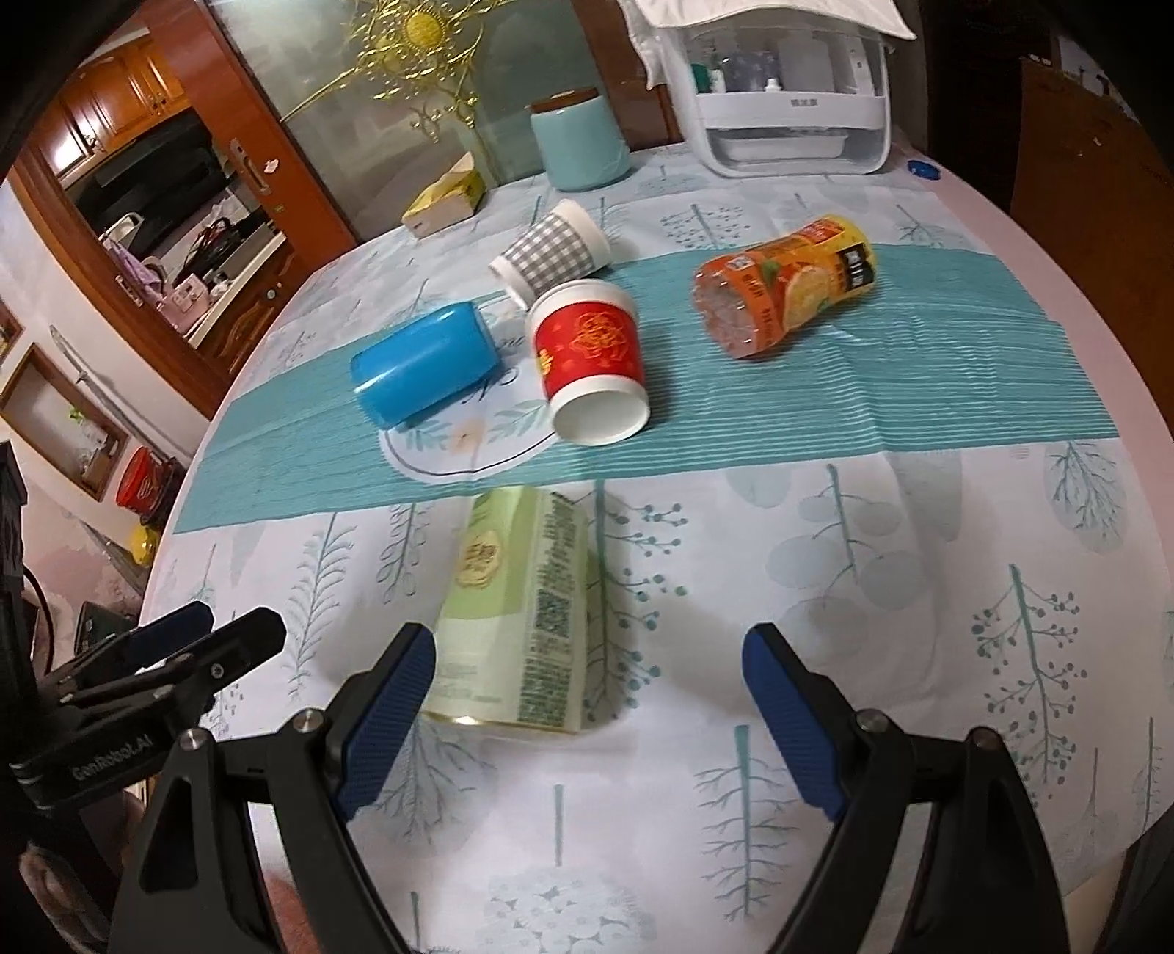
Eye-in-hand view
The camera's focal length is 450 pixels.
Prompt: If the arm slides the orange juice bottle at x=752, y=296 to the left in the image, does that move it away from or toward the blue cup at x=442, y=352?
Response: Toward.

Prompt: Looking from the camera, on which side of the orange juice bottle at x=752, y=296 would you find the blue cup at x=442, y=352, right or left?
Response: Left.

